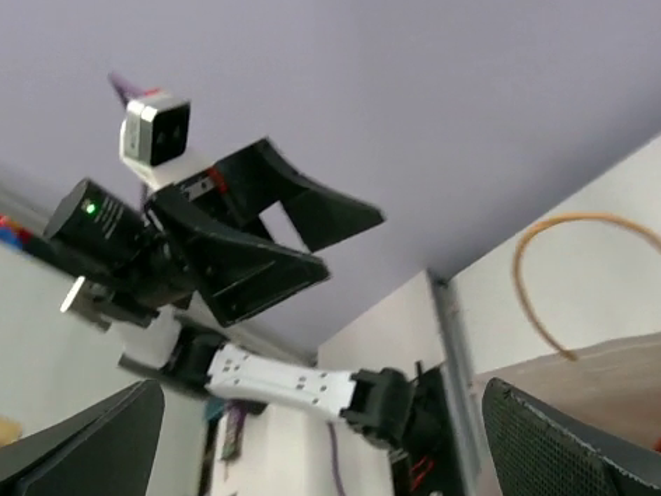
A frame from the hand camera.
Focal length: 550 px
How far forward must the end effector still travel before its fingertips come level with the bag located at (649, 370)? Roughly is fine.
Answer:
About 11cm, forward only.
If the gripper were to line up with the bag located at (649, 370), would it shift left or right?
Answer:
Pretty sure it's right.
